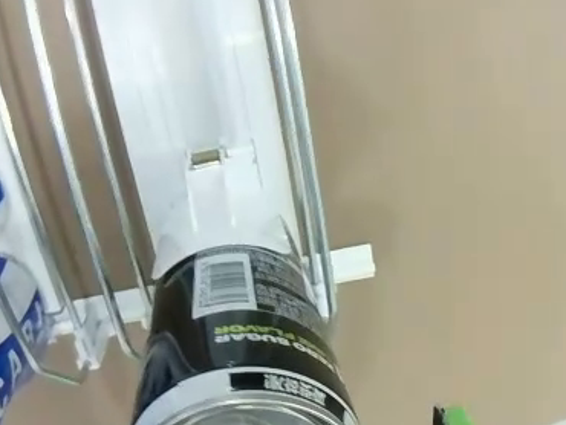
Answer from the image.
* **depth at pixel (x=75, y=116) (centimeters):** 22
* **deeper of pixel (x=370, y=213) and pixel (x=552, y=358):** pixel (x=552, y=358)
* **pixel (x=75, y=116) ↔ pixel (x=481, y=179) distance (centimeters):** 19
